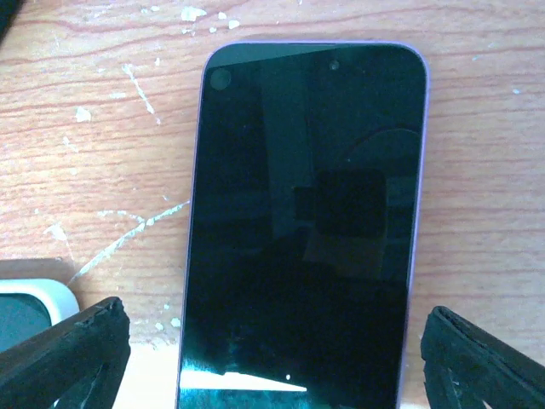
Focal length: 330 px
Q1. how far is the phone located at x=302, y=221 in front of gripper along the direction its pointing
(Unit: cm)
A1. 1.9 cm

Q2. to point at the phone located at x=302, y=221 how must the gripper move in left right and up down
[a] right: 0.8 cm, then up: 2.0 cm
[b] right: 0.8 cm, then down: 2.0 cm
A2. [a] right: 0.8 cm, then up: 2.0 cm

